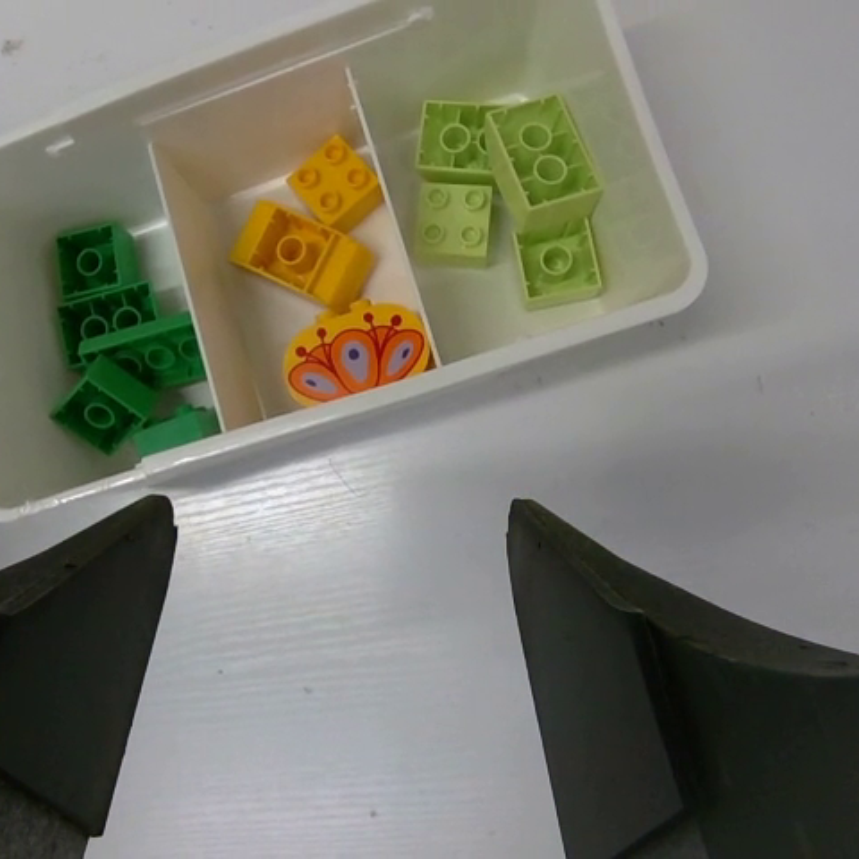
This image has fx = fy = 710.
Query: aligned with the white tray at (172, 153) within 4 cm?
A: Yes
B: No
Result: B
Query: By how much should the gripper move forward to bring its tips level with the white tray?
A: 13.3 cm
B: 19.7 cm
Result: B
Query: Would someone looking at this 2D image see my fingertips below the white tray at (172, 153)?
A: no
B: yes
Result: B
